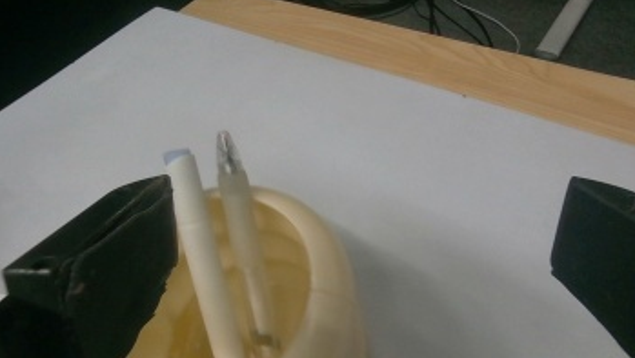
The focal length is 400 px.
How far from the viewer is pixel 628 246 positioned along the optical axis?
0.068 meters

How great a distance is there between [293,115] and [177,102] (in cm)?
11.8

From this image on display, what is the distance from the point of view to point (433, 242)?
241 millimetres

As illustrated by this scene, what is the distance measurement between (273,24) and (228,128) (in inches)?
7.48

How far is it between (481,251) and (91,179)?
0.297 m

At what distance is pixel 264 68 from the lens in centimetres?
37.9

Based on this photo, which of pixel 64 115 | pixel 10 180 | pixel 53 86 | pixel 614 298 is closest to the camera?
pixel 614 298

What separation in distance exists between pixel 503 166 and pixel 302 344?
0.204m

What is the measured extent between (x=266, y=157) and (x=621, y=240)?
10.09 inches

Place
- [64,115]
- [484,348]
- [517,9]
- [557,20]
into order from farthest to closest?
[517,9] → [557,20] → [64,115] → [484,348]

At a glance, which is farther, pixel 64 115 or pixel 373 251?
pixel 64 115

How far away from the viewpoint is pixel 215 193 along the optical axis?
166 mm

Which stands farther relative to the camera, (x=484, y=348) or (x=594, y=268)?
(x=484, y=348)

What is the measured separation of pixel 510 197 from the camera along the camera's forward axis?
0.252 m

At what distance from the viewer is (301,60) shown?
377 mm

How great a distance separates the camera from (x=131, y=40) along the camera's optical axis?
1.487 feet

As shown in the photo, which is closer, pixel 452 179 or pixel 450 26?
pixel 452 179

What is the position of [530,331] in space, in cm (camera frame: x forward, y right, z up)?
(20.3, 11.0, -7.9)

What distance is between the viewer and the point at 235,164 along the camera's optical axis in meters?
0.151

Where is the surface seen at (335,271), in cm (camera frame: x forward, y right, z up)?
(13.9, 0.6, -3.2)

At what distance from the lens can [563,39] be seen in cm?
123.7

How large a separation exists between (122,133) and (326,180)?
197 millimetres

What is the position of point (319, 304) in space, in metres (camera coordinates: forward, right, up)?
(0.129, 0.001, -0.041)
